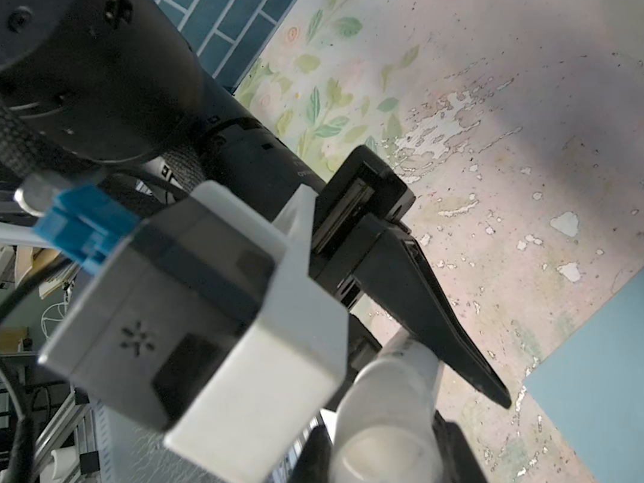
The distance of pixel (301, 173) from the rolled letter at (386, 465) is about 12.0 cm.
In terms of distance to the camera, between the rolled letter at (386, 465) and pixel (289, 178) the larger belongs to pixel (289, 178).
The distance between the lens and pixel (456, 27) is 39.1 cm.
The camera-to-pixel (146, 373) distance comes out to 7.3 cm.
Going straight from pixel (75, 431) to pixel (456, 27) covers 90.5 cm.
